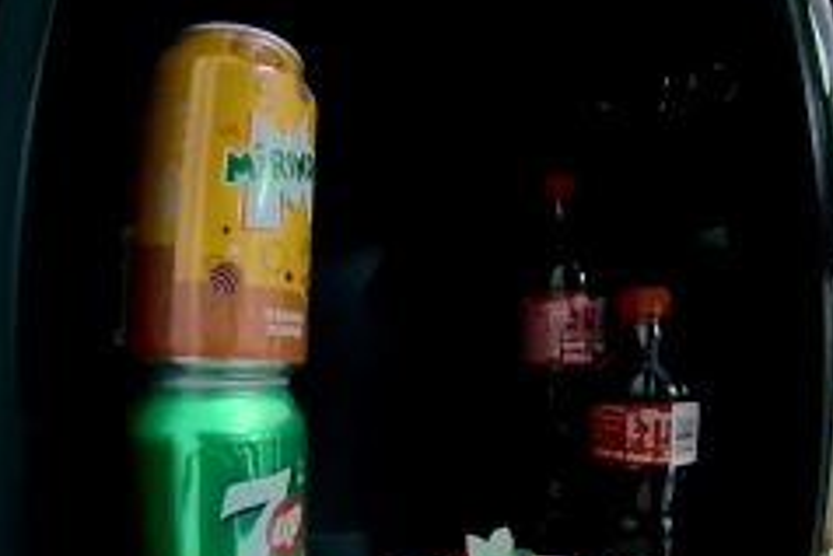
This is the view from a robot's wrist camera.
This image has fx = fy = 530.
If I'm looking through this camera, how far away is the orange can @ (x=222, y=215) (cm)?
The orange can @ (x=222, y=215) sits 14.2 centimetres from the camera.
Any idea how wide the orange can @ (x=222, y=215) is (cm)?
The orange can @ (x=222, y=215) is approximately 5.0 centimetres in width.
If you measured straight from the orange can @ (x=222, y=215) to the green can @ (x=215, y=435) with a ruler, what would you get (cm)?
From the orange can @ (x=222, y=215) to the green can @ (x=215, y=435) it is 6.3 centimetres.
